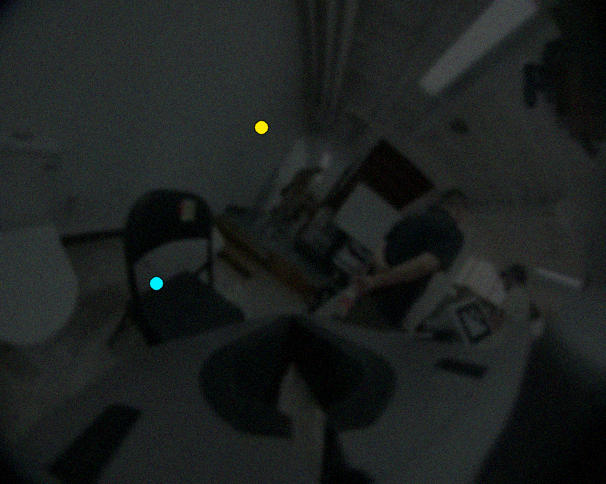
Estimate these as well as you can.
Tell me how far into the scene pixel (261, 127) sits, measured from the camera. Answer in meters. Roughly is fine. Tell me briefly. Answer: The range from the camera to pixel (261, 127) is 1.7 m.
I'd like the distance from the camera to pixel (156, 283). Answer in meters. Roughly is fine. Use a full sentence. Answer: The distance from the camera to pixel (156, 283) comes out to 0.9 m.
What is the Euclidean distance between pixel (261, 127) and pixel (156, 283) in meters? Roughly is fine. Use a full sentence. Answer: The actual distance between pixel (261, 127) and pixel (156, 283) is close to 2.0 m.
